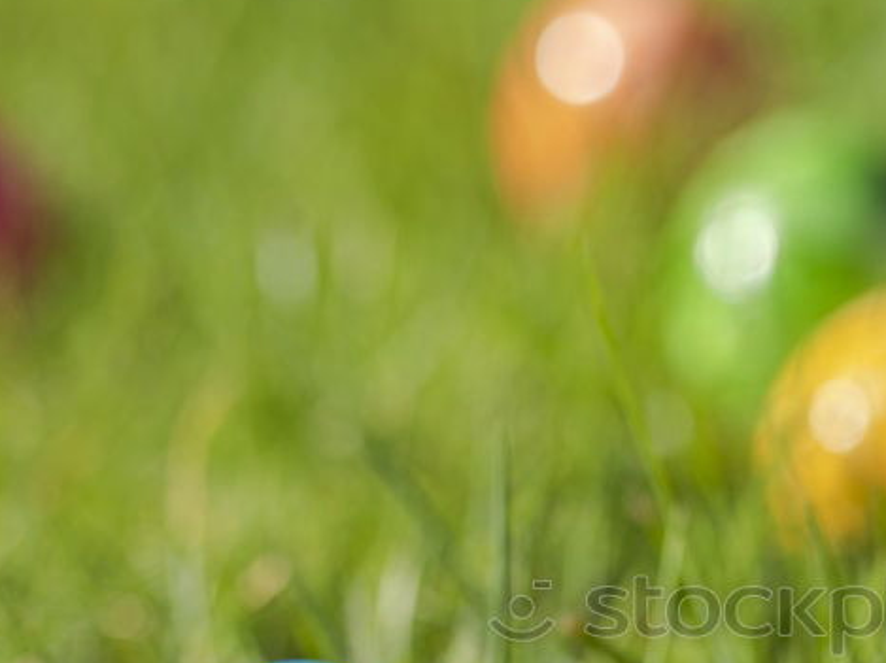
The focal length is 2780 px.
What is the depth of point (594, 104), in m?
0.496
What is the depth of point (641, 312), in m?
0.447
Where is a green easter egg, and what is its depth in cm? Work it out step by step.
Pixel: (783, 250)
Edge pixels: (673, 374), (877, 144)
Size in the image = sqrt((877 - 673)^2 + (374 - 144)^2) = 307 px
Real size: about 4.8 cm
Distance from the camera = focal length * real size / size in the image = 2780 * 4.8 / 307 = 43.5 cm
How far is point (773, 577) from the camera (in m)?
0.372
